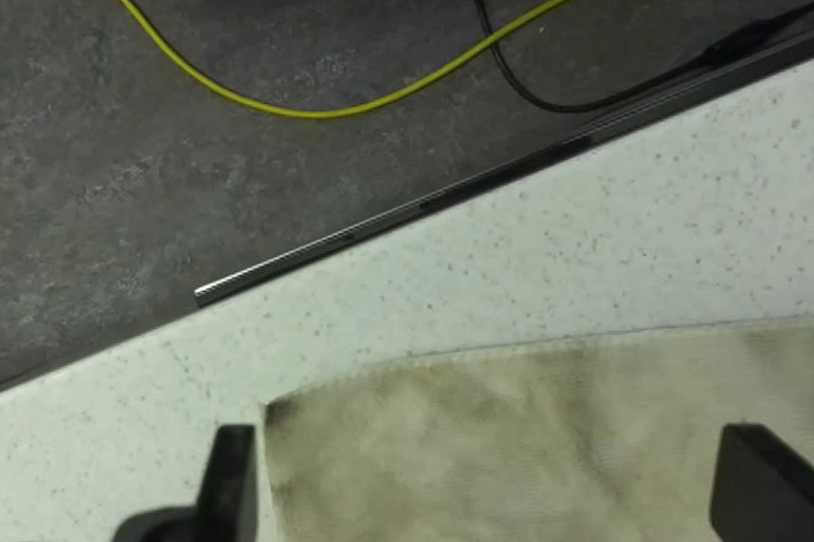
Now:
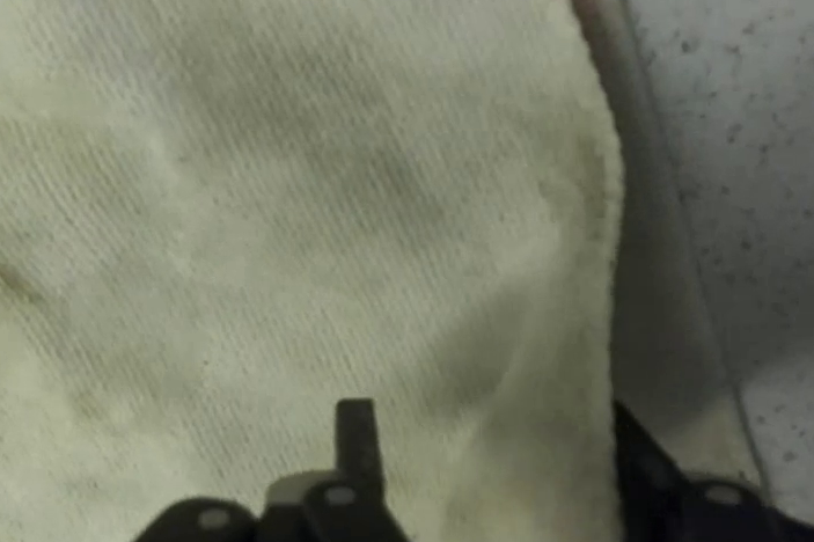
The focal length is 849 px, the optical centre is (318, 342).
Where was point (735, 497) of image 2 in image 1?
on the gripper
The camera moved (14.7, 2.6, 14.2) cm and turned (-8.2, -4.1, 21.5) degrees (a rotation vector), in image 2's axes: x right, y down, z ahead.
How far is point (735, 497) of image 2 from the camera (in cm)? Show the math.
In image 1: it moves with the camera, so can't triangulate
Depth: about 12.5 cm
